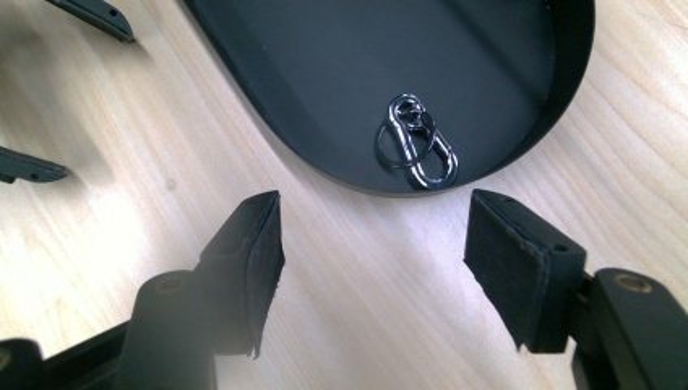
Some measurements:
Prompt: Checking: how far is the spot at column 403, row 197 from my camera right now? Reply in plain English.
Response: From where the picture was taken, the spot at column 403, row 197 is about 0.172 meters away.

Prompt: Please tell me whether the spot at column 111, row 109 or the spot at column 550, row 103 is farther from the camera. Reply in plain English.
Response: Comparing the spot at column 550, row 103 and the spot at column 111, row 109, the more distant object is the spot at column 111, row 109.

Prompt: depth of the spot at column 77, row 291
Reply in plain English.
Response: The spot at column 77, row 291 has a depth from the camera of 0.181 meters.

